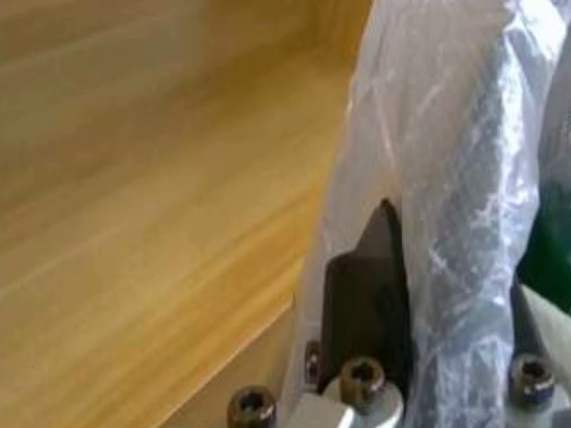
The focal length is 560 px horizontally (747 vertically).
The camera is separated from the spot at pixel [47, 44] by 55cm.
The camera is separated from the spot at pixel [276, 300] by 43cm.
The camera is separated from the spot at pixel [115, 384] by 37cm.
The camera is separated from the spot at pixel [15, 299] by 39cm.
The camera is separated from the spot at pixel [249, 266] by 45cm.
